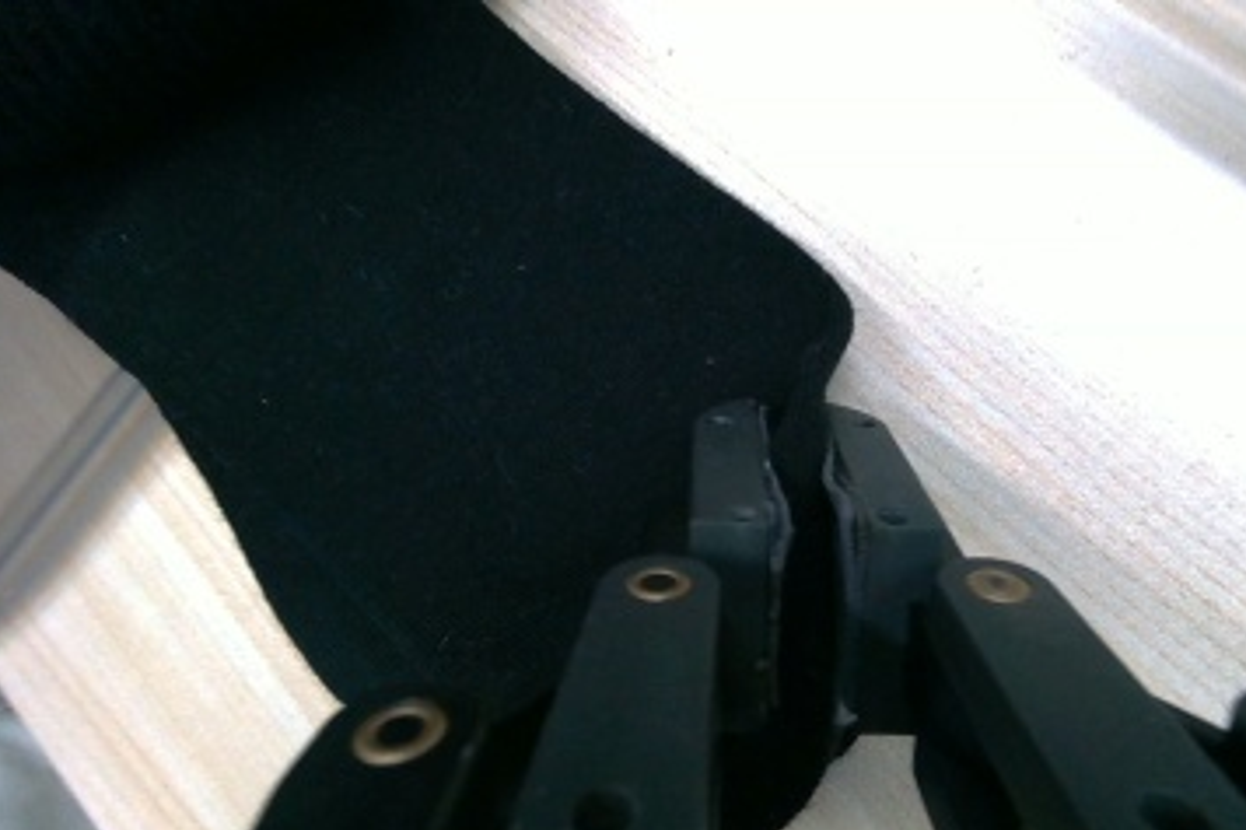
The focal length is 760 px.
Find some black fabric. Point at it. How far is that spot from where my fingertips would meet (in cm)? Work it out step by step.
Where the fingertips would meet: pixel (776, 463), depth ≈ 11.2 cm
Black fabric: pixel (432, 299), depth ≈ 11.1 cm
Forward = object depth − fingertip depth = 11.1 − 11.2 = -0.1 cm
Right of the fingertips ≈ -5.0 cm
Down from the fingertips ≈ -2.4 cm
Straight-line distance = √(forward² + right² + down²) = √((-0.1)² + (-5.0)² + (-2.4)²) = 5.5 cm
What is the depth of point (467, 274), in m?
0.11
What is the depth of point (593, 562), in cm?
10.2
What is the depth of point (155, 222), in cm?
12.3
